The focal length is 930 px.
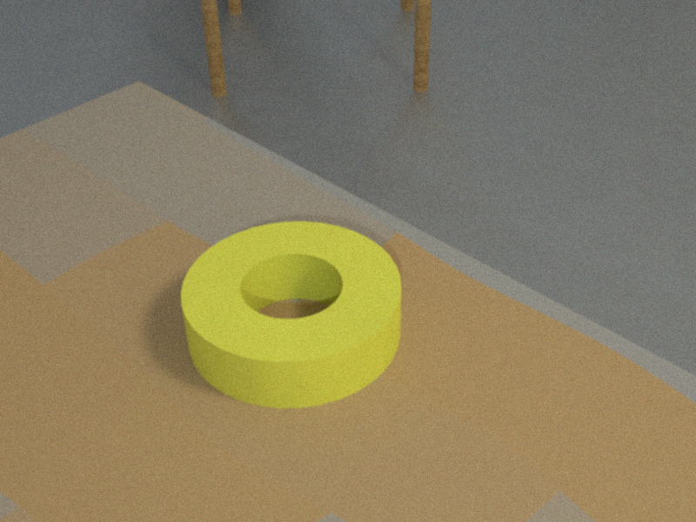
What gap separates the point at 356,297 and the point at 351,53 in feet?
5.402

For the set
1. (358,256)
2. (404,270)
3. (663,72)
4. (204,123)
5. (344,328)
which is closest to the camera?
(344,328)

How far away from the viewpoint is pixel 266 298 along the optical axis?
308 mm

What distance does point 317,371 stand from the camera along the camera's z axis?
265 millimetres

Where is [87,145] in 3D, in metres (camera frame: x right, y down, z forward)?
(-0.111, -0.049, 0.395)

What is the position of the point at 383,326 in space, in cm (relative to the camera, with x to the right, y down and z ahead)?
(1.0, 1.9, 27.3)

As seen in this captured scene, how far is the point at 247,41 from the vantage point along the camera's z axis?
1928 millimetres

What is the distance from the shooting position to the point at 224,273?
0.294 meters

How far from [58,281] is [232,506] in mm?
119

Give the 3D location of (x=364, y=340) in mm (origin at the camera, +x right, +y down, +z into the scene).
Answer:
(5, 23, 268)

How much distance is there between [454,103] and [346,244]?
143.4 cm

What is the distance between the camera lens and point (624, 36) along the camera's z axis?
191.0 cm

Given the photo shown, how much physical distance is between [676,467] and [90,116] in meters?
0.289

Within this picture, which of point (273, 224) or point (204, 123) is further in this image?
point (204, 123)

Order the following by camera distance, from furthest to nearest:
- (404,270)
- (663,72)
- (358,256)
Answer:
(663,72), (404,270), (358,256)

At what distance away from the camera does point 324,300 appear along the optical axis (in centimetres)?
30.9

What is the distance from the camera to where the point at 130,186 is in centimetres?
37.0

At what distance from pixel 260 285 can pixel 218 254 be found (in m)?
0.017

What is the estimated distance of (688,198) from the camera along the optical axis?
4.727 ft

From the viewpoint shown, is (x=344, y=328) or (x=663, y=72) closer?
(x=344, y=328)

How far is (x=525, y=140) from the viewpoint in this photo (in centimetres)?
158.9

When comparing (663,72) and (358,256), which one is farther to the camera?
(663,72)

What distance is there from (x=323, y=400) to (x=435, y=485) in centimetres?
4.3
